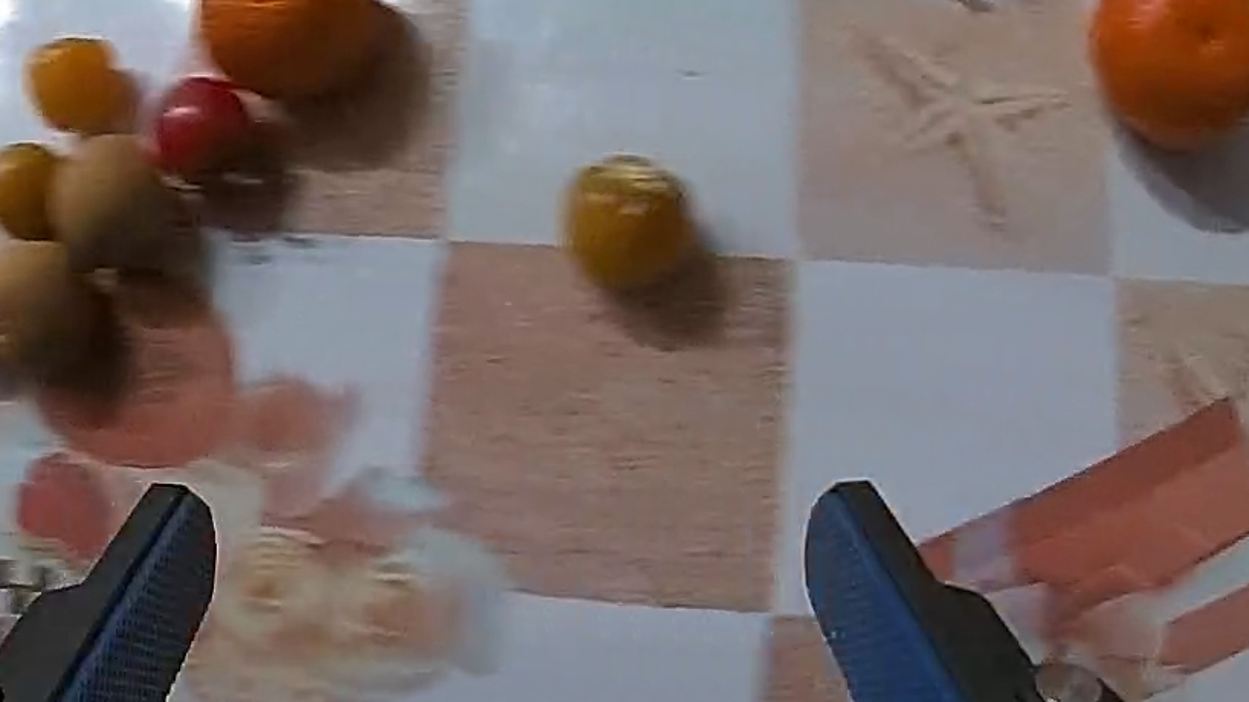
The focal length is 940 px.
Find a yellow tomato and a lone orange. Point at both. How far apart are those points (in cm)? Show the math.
Yellow tomato: at (625, 218), depth ≈ 15.4 cm
Lone orange: at (1179, 45), depth ≈ 13.4 cm
Offset across the image ≈ 10.6 cm
Depth offset = 15.4 − 13.4 = 2.0 cm
Distance = √(offset across the image² + depth offset²) = √(10.6² + 2.0²) = 10.8 cm
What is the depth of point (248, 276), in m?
0.183
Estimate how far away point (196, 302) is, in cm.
18.4
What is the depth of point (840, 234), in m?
0.166
